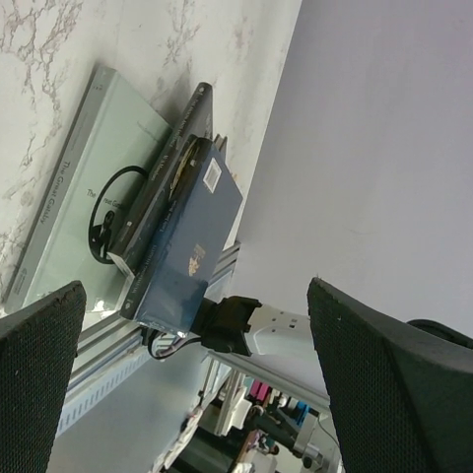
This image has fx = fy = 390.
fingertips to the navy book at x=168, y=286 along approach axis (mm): 155
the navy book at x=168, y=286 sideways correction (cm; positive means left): 3.0
